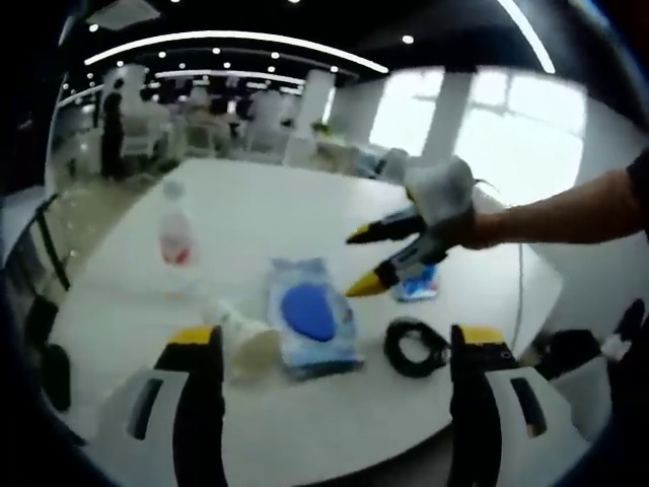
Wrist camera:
Between the surface at column 387, row 281 and the surface at column 411, row 99, what's closest to the camera? Tell me briefly.
The surface at column 387, row 281 is closest.
Give the depth of the surface at column 508, row 200 relative to the camera. I need it in inches. Tell me briefly.
Its depth is about 73.5 inches.
Can you tell how far the surface at column 227, row 164 is from the camera? I need it in inches. Tell me briefly.
35.6 inches from the camera.
Between the surface at column 385, row 390 and the surface at column 377, row 165, which is at greater depth? Tell me briefly.
The surface at column 377, row 165.
Say the depth of the surface at column 222, row 302. I need it in inches. Tell me briefly.
Looks like 8.8 inches.
